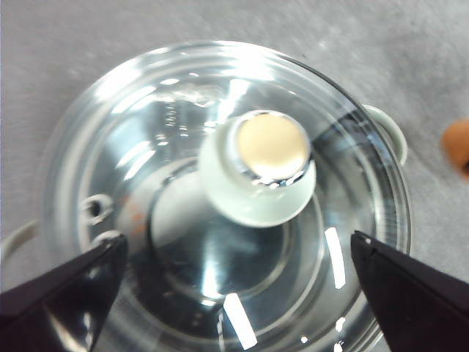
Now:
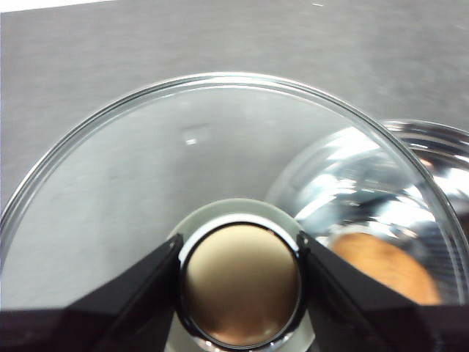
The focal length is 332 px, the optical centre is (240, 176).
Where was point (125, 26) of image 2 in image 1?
out of view
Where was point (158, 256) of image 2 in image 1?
on the gripper
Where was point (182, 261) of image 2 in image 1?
moved
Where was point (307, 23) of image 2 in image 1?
out of view
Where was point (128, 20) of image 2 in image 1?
out of view
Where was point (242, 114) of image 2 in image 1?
[72, 74]
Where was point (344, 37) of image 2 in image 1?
out of view
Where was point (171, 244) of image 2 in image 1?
on the gripper
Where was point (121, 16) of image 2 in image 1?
out of view
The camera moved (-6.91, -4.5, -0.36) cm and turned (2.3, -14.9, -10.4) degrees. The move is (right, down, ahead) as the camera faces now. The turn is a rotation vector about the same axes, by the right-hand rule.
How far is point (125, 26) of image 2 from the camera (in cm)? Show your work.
Same point in image 1: out of view, so can't triangulate
Depth by eye ≈ 48.5 cm
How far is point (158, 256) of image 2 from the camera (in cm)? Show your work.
Same point in image 1: it moves with the camera, so can't triangulate
Depth by eye ≈ 10.8 cm
